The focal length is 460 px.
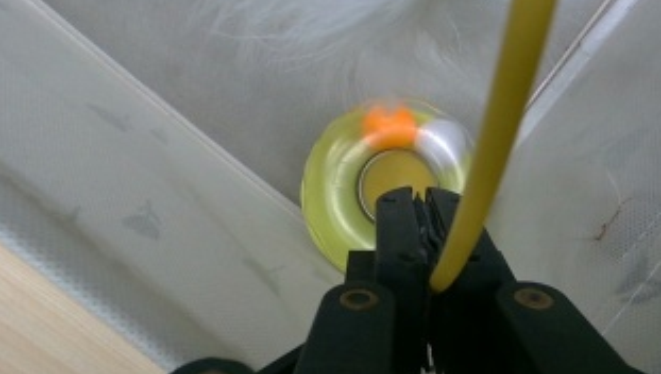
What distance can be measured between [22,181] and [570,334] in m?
0.12

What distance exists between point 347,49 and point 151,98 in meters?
0.12

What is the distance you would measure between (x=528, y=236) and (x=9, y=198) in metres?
0.17

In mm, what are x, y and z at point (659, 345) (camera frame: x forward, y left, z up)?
(85, -66, -32)

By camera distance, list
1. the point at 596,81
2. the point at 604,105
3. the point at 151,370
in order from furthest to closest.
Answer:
1. the point at 151,370
2. the point at 596,81
3. the point at 604,105

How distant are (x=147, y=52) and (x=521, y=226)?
0.739 ft

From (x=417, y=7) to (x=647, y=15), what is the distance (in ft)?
0.39

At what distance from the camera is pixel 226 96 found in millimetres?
275

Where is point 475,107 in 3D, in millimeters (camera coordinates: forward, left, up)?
(262, -84, 46)

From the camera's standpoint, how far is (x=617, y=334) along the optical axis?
103 mm

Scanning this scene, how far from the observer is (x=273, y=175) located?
27.7 cm

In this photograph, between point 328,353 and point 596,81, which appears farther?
point 596,81

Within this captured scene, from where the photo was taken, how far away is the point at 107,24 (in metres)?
0.28

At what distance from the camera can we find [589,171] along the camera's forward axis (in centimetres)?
16.5

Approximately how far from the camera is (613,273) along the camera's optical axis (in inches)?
4.60

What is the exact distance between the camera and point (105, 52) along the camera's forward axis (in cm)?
27.9

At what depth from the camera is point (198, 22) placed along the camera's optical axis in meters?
0.27

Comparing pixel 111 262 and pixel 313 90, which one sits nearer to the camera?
pixel 111 262

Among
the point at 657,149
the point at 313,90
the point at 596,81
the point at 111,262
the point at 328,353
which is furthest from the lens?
the point at 313,90

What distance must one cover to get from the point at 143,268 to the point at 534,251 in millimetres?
132

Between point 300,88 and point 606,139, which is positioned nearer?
point 606,139

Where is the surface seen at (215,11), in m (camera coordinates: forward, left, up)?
(0.272, 0.064, 0.099)

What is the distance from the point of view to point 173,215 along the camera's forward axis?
6.27 inches
